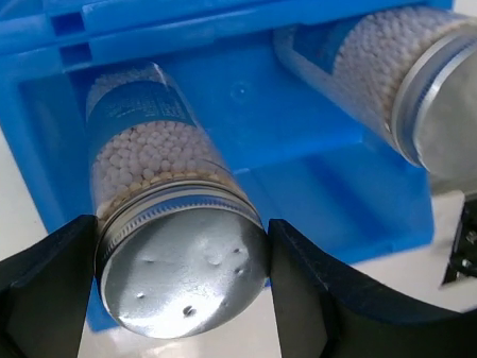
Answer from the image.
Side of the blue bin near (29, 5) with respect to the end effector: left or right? left
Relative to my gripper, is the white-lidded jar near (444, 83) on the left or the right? right
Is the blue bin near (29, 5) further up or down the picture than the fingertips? up
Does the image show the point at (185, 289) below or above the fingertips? below
